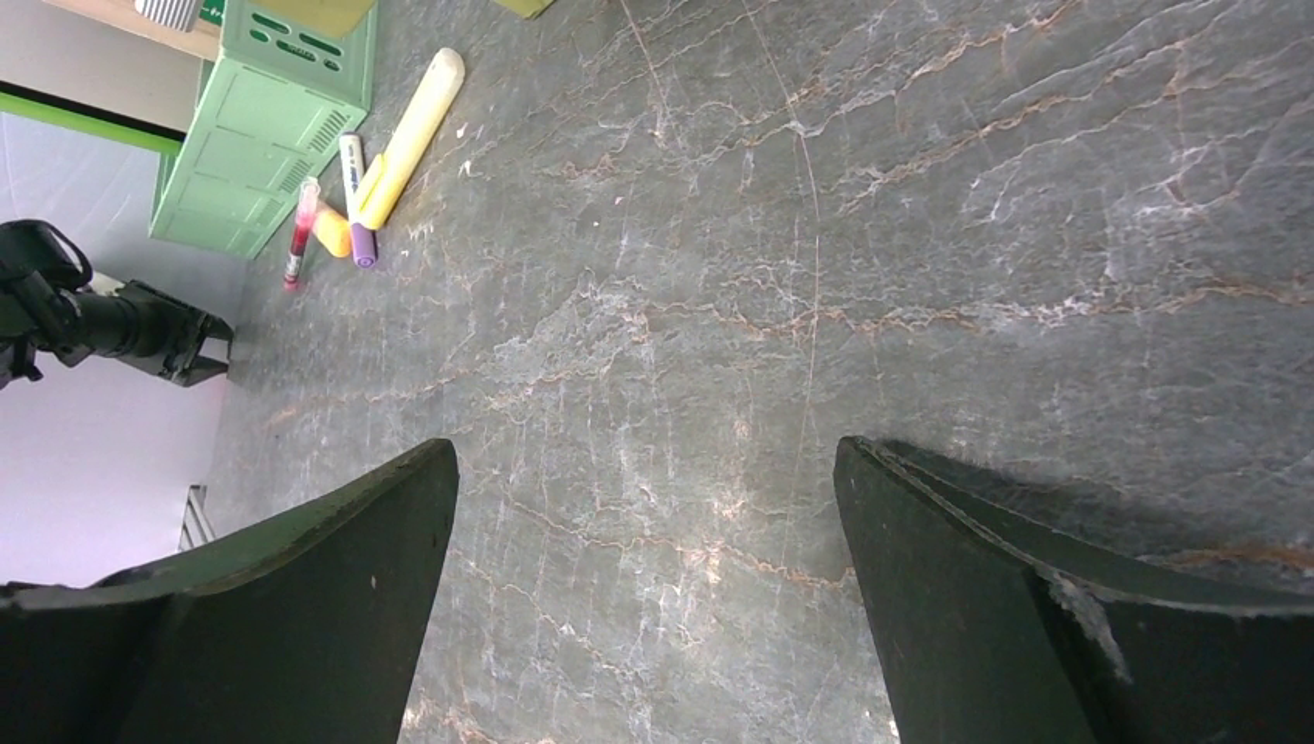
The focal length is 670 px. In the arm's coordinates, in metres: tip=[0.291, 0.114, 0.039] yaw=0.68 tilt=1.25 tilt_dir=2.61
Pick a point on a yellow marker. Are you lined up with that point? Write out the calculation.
Yellow marker: at (411, 130)
Where the gripper would land, going straight down: (751, 458)
Gap right in the picture ≈ -0.217 m
Gap up in the picture ≈ 0.188 m
Picture right, in the arm's axes = (cos(yaw), sin(yaw)) = (cos(0.68), sin(0.68)) = (0.778, 0.629)
Picture up, in the arm's axes = (-sin(yaw), cos(yaw)) = (-0.629, 0.778)
Move = gap right × picture right + gap up × picture up = -0.217 × (0.778, 0.629) + 0.188 × (-0.629, 0.778) = (-0.287, 0.010) m
New position = tip + move = (0.291, 0.114) + (-0.287, 0.010) = (0.004, 0.124) m
Distance to move = √((-0.287)² + 0.010²) = 0.287 m
Lined up (within 0.02 m)? 0.287 ≥ 0.02, so no
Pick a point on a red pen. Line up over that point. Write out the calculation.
Red pen: at (299, 233)
Where the gripper would land, going straight down: (751, 458)
Gap right in the picture ≈ -0.386 m
Gap up in the picture ≈ 0.181 m
Picture right, in the arm's axes = (cos(yaw), sin(yaw)) = (cos(0.68), sin(0.68)) = (0.778, 0.629)
Picture up, in the arm's axes = (-sin(yaw), cos(yaw)) = (-0.629, 0.778)
Move = gap right × picture right + gap up × picture up = -0.386 × (0.778, 0.629) + 0.181 × (-0.629, 0.778) = (-0.414, -0.102) m
New position = tip + move = (0.291, 0.114) + (-0.414, -0.102) = (-0.123, 0.012) m
Distance to move = √((-0.414)² + (-0.102)²) = 0.426 m
Lined up before the move (within 0.02 m)? 0.426 ≥ 0.02, so no
